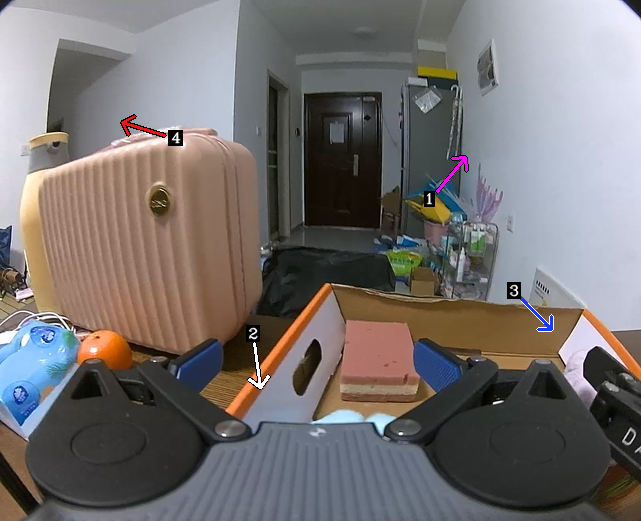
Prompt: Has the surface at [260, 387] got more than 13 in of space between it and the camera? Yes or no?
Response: No.

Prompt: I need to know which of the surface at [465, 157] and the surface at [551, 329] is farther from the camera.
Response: The surface at [465, 157].

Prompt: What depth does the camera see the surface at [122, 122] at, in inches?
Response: 94.7 in.

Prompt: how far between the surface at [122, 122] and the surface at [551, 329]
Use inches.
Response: 140.6 in.

